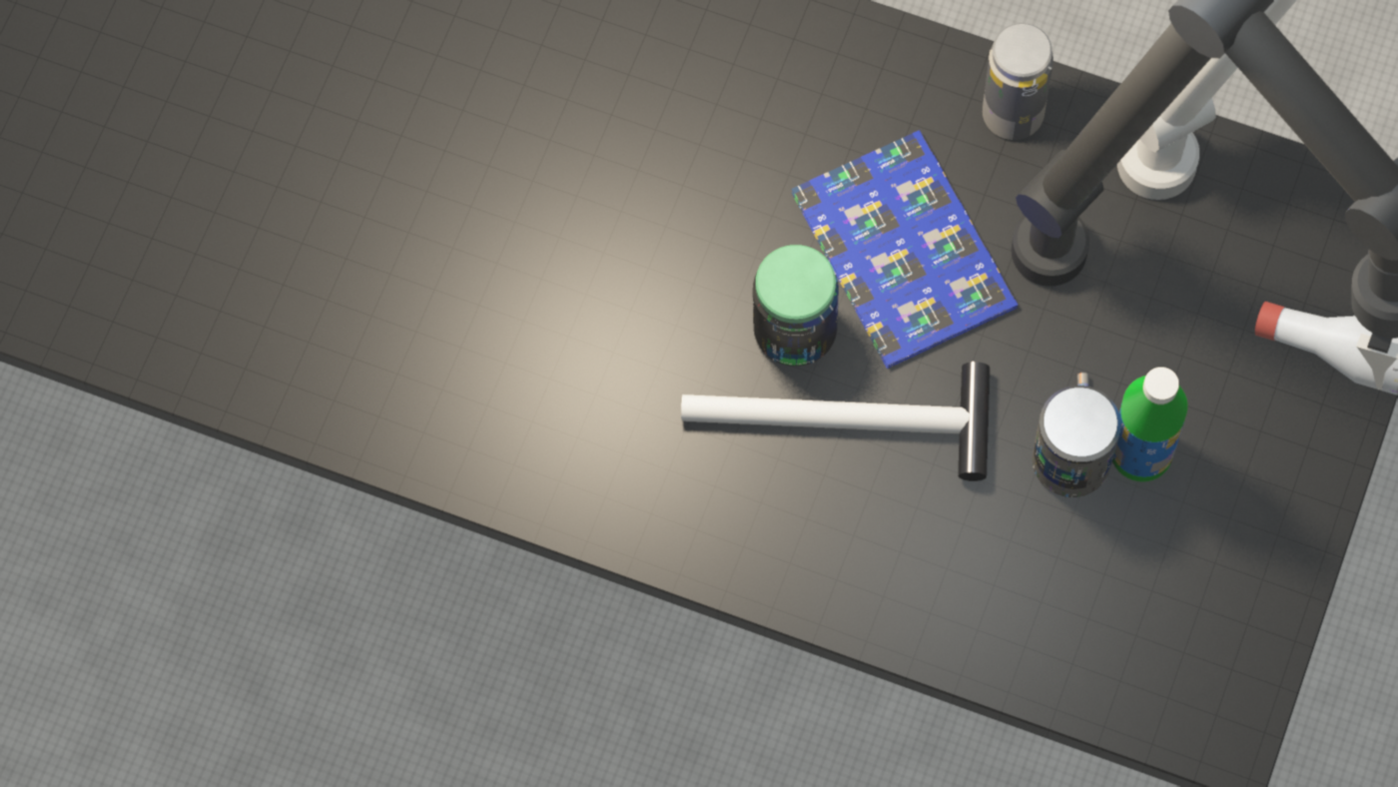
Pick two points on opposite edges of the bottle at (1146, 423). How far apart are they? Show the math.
Real span ≈ 5.7 cm
Opposite edges: (1119, 416), (1181, 432)
Span in pixels = √((1181 − 1119)² + (432 − 416)²) = 64 px
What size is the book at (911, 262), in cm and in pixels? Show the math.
Real span ≈ 20.4 cm
Opposite edges: (856, 159), (952, 337)
Span in pixels = √((952 − 856)² + (337 − 159)²) = 202 px
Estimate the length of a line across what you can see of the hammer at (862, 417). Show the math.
Real span ≈ 28.8 cm
Opposite edges: (681, 412), (987, 421)
Span in pixels = √((987 − 681)² + (421 − 412)²) = 306 px
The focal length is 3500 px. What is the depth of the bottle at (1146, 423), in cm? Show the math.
Distance from the camera = focal length × real span ÷ span in pixels = 3500 × 5.7 ÷ 64 = 311.7 cm
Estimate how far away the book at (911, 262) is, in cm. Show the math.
Distance from the camera = focal length × real span ÷ span in pixels = 3500 × 20.4 ÷ 202 = 353.5 cm
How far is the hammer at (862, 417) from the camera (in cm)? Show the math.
Distance from the camera = focal length × real span ÷ span in pixels = 3500 × 28.8 ÷ 306 = 329.4 cm
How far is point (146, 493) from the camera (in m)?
4.249
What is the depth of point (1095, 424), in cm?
319.0
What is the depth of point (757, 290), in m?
3.232
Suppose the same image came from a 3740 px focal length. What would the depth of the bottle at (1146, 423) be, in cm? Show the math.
Distance from the camera = focal length × real span ÷ span in pixels = 3740 × 5.7 ÷ 64 = 333.1 cm
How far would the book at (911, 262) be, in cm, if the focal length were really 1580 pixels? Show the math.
Distance from the camera = focal length × real span ÷ span in pixels = 1580 × 20.4 ÷ 202 = 159.6 cm
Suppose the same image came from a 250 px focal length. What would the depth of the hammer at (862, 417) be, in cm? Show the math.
Distance from the camera = focal length × real span ÷ span in pixels = 250 × 28.8 ÷ 306 = 23.5 cm
